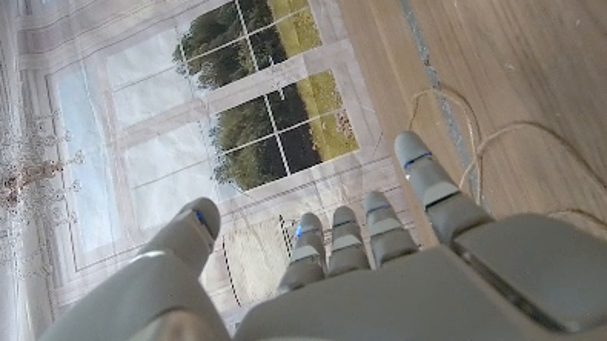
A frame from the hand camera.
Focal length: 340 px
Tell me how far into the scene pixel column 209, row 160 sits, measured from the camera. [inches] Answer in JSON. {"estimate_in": 24.0}
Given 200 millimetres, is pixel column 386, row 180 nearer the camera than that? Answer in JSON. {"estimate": false}
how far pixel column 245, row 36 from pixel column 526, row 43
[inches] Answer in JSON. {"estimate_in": 21.2}
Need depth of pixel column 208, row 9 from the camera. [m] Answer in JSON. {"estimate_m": 0.677}
